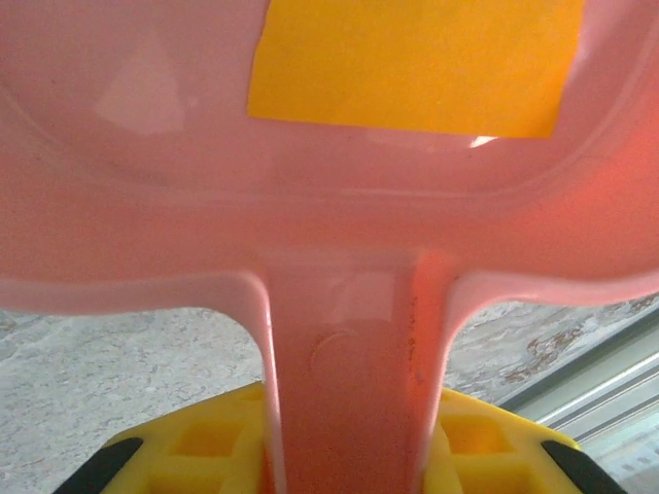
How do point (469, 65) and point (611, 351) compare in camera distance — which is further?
point (611, 351)

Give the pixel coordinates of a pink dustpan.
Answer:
(154, 206)

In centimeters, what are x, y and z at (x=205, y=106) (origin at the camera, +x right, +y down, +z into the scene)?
(-2.5, -2.7, 7.8)

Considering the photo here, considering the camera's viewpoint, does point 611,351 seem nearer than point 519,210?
No

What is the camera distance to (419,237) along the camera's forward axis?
0.214ft

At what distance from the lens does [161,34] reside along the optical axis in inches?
2.85

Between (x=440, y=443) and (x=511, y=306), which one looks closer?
(x=440, y=443)

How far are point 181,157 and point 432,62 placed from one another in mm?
52

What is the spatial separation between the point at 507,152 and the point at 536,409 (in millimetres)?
178

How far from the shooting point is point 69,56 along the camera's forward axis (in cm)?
7.2

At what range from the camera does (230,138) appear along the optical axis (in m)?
0.080

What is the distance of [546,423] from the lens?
211 millimetres

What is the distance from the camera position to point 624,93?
7.7 cm

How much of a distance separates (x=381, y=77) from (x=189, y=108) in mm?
37

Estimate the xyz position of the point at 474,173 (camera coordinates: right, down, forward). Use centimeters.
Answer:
(2.9, -1.5, 8.4)

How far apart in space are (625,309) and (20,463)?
0.249 m

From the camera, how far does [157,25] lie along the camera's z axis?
2.82 inches

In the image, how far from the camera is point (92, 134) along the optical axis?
7.7 centimetres
